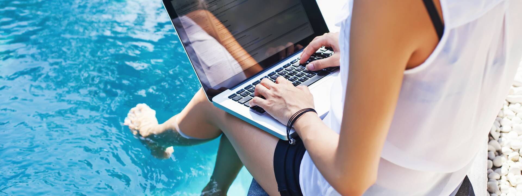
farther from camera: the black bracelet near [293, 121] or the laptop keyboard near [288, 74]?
the laptop keyboard
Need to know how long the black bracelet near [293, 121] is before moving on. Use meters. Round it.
about 0.07 meters
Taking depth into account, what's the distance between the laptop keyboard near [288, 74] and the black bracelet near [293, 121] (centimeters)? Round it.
about 23 centimeters
